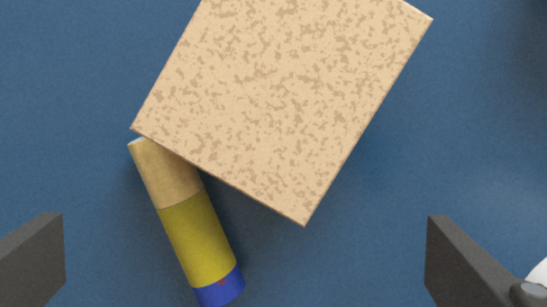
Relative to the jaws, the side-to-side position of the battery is 2 cm to the left.
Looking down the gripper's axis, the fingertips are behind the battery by 2 cm.
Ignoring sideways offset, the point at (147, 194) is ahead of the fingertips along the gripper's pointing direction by 4 cm.
